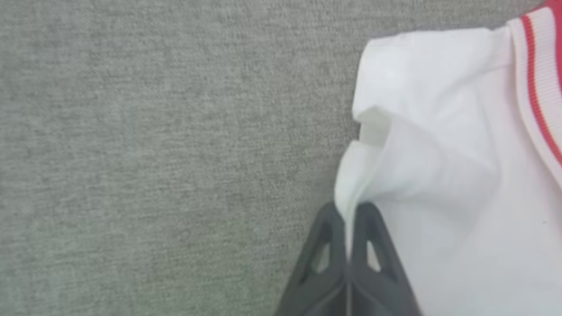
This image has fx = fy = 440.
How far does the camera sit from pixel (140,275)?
About 0.14m.
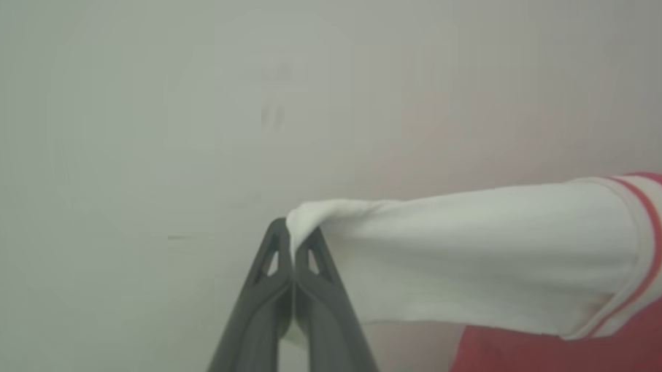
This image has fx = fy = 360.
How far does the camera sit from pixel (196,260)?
About 0.34m.
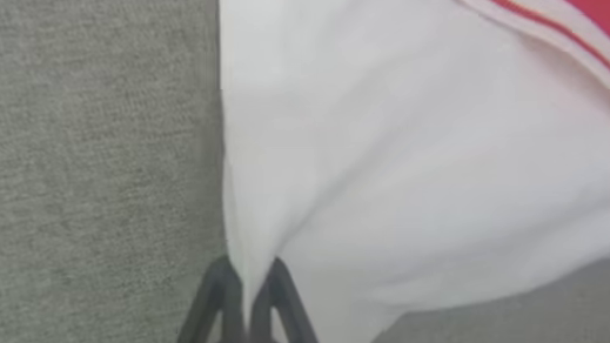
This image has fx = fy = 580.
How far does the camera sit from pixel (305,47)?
About 0.15m.
